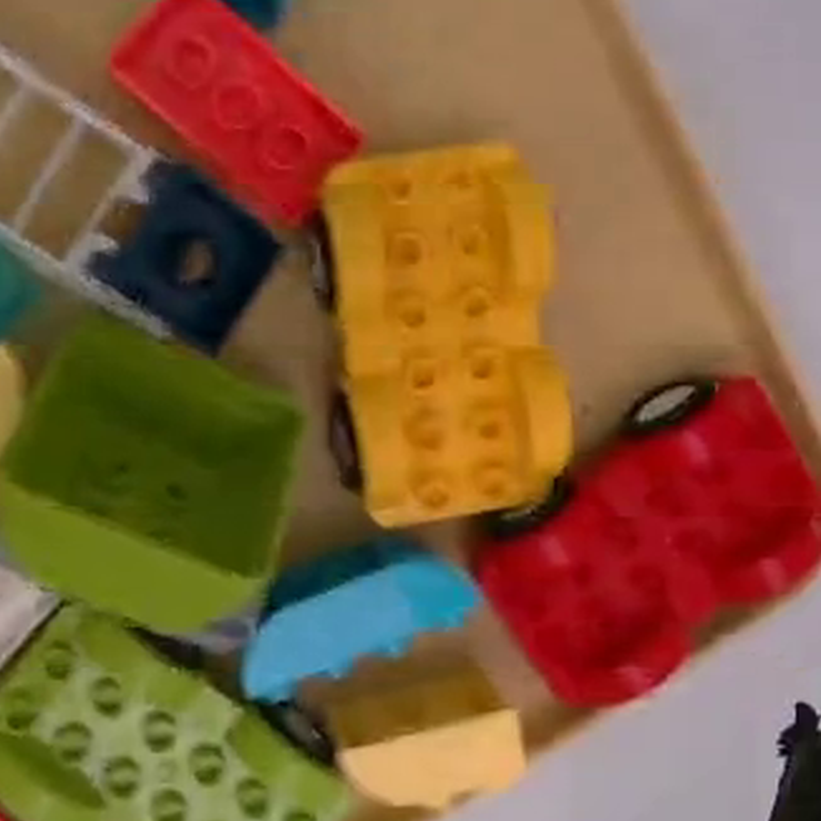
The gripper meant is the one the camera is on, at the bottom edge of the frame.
required lateral move for the teal block near column 361, row 610: right
the teal block near column 361, row 610 distance along gripper axis (centimeters): 13.6
the pale yellow block near column 429, row 741 horizontal side vs hand: right
the green hollow block near column 149, row 464 depth value (centimeters): 24.3
required lateral move for the green hollow block near column 149, row 464: left
